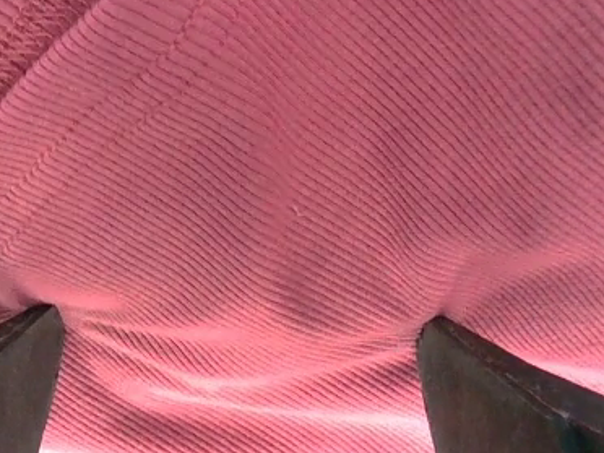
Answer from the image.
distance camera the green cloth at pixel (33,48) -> not in view
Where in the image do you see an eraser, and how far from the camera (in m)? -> not in this picture
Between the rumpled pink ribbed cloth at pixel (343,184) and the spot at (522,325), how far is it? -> 0.05m
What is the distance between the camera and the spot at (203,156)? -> 0.11m
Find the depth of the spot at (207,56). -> 0.11m
